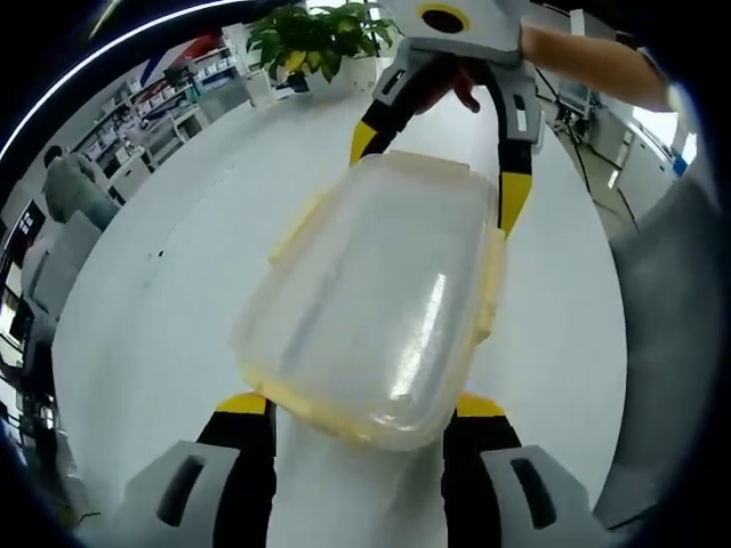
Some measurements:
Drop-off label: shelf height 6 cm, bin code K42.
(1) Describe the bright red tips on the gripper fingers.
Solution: The gripper fingers have yellow tips, not red ones.
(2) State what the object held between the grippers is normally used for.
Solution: It is normally used for storing food or other small items.
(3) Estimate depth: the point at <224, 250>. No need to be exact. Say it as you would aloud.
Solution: twenty-four centimetres
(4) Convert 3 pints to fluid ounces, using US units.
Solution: 48 fluid ounces
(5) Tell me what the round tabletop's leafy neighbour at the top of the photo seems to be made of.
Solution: It seems to be a plant made of green leaves, either living or artificial.
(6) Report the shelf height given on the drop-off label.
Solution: The shelf height is 6 cm.
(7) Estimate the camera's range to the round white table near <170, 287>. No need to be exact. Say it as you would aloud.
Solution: twenty-three centimetres
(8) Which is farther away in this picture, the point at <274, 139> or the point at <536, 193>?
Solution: the point at <274, 139>
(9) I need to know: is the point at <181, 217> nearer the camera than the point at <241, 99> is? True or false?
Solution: true
